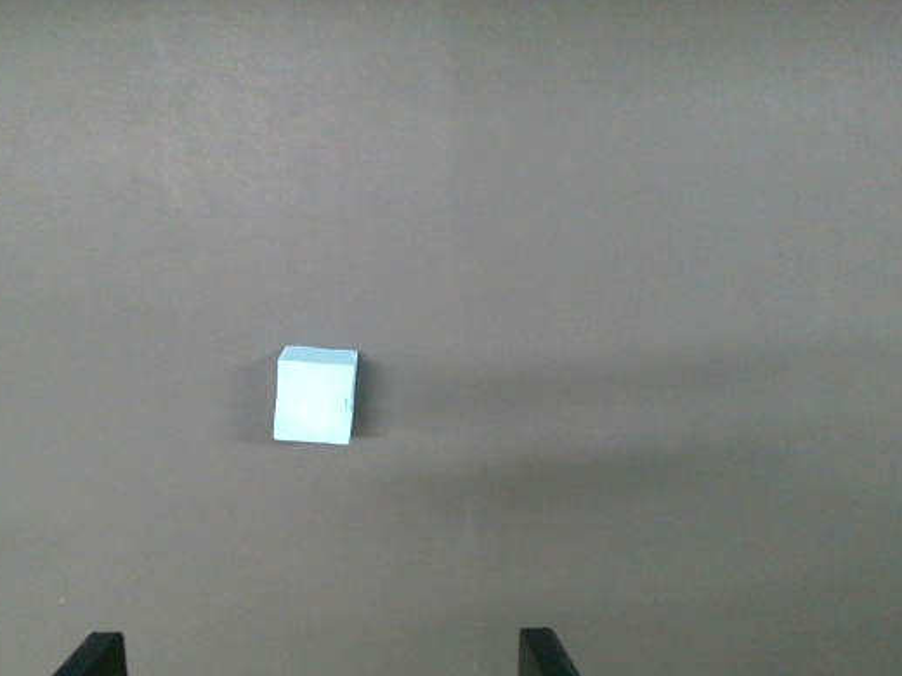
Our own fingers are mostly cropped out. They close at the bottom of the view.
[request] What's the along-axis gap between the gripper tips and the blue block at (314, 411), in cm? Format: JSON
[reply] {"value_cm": 34.3}
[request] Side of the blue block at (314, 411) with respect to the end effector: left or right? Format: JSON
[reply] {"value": "left"}
